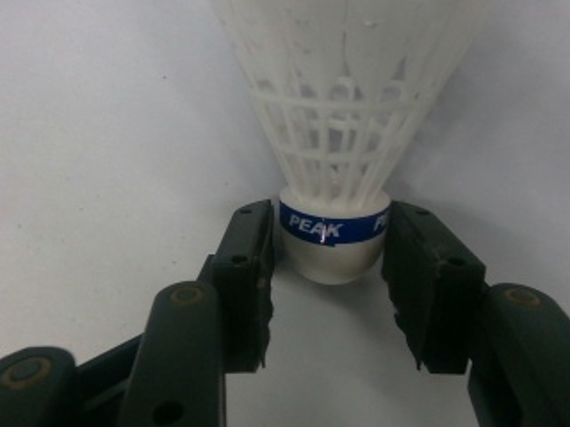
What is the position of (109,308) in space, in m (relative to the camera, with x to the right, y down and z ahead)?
(-0.053, 0.029, 0.117)

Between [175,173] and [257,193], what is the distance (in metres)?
0.023

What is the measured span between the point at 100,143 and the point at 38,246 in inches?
1.46

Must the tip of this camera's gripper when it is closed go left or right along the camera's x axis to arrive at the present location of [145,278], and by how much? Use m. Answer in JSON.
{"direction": "left", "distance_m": 0.052}

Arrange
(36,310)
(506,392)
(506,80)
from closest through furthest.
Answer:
(506,392)
(506,80)
(36,310)

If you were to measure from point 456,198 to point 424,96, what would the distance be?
53 millimetres

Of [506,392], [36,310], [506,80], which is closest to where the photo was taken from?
[506,392]

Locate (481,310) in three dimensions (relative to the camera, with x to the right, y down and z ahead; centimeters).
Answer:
(3.3, 1.6, 6.4)

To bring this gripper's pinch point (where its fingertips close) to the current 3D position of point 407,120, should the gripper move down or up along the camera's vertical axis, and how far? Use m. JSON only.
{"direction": "up", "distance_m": 0.022}

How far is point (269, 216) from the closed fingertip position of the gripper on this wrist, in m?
0.027

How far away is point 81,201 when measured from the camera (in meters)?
0.112

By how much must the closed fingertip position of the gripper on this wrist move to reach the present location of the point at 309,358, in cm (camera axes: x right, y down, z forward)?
(-0.4, 3.7, 0.3)

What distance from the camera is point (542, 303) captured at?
6.1cm

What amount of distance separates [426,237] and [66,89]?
0.329ft

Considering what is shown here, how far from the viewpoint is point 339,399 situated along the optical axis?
11.7 centimetres

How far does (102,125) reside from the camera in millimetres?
107

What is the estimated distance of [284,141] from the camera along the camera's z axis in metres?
0.068

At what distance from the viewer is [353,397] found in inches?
4.60

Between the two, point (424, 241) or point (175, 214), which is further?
point (175, 214)

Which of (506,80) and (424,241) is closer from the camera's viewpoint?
(424,241)

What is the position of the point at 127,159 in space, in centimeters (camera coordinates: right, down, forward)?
(-4.4, -1.5, 10.9)

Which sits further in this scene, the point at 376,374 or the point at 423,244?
the point at 376,374

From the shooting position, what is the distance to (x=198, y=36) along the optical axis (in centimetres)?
10.1

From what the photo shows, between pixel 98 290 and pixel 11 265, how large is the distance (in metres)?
0.027

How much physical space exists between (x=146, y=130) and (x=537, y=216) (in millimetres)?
109

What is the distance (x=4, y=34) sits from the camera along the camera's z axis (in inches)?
4.12

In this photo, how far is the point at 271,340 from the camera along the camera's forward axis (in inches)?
4.54
